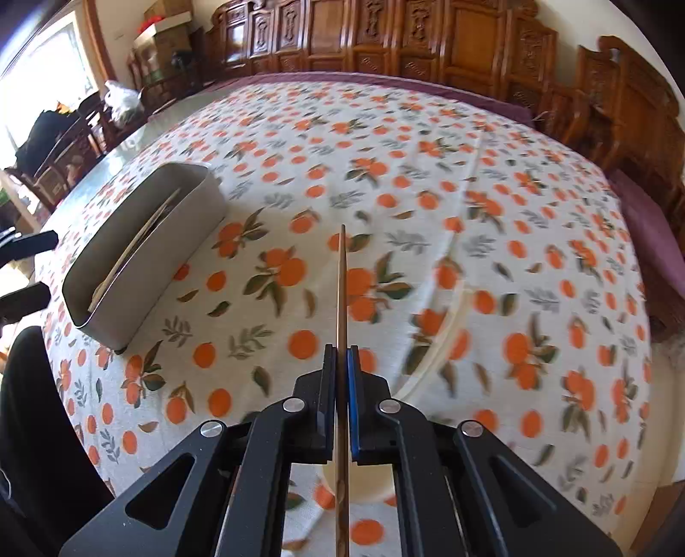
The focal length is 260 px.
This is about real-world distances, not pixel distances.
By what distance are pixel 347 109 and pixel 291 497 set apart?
0.529 metres

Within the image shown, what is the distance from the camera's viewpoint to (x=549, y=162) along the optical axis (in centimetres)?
29.9

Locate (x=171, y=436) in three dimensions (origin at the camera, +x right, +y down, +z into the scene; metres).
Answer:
(-0.128, 0.111, 0.146)

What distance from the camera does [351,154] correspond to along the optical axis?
0.302 meters

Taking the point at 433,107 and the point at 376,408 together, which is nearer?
the point at 376,408

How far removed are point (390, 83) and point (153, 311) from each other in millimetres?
1092

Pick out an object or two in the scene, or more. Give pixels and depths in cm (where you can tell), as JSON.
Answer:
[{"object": "brown chopstick", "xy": [341, 279]}, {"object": "tray", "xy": [129, 274], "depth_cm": 17.0}]

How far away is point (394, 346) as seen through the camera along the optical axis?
0.175 metres

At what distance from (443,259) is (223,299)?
187 mm

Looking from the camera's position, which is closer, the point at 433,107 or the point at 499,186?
the point at 499,186

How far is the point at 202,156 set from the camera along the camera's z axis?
0.352 meters

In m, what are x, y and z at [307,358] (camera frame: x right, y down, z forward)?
(-0.023, 0.047, 0.175)

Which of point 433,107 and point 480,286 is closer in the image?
point 480,286

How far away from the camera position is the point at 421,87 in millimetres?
769

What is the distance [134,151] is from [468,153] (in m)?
0.773

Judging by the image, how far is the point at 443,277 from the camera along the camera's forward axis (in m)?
0.201

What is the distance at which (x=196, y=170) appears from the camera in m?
0.244

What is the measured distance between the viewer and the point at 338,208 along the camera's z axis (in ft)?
0.817
